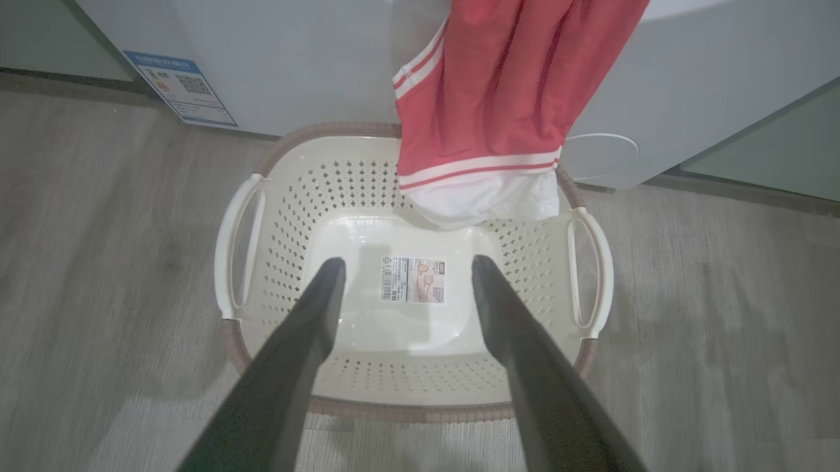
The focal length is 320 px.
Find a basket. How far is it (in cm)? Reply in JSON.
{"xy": [409, 369], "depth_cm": 34.7}
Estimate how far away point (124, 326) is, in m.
0.375
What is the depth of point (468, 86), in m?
0.230
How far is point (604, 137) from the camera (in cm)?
35.0
